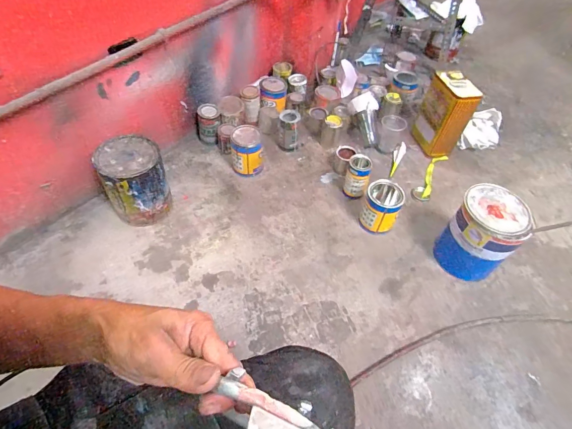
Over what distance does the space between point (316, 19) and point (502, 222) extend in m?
0.935

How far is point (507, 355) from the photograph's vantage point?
2.647ft

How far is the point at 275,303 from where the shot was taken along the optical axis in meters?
0.856

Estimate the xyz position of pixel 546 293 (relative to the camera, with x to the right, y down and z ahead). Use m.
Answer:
(0.735, 0.222, 0.952)

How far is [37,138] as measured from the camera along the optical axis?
2.556ft

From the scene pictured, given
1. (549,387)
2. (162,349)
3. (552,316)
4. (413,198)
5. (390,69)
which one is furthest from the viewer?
(390,69)

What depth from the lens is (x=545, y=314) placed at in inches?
34.52

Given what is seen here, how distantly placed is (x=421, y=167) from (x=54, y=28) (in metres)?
1.126

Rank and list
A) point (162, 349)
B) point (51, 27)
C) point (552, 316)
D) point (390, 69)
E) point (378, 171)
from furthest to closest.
point (390, 69), point (378, 171), point (552, 316), point (51, 27), point (162, 349)

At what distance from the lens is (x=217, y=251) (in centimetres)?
94.5

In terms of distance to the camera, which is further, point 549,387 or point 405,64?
point 405,64

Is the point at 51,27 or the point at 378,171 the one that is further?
the point at 378,171

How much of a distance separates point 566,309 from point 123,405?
1.077 metres

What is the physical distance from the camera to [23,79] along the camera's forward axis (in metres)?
0.695

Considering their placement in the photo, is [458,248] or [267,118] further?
[267,118]

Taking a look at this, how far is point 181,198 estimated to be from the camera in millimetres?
1053

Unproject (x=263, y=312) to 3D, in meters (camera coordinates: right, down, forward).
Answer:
(-0.055, 0.244, 0.841)

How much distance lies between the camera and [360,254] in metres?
0.964

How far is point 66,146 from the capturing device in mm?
837

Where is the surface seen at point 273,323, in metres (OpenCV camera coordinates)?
(-0.031, 0.266, 0.824)

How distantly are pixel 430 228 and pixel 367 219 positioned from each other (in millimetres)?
212

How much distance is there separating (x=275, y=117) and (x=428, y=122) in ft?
1.806

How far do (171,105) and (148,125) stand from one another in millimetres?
98
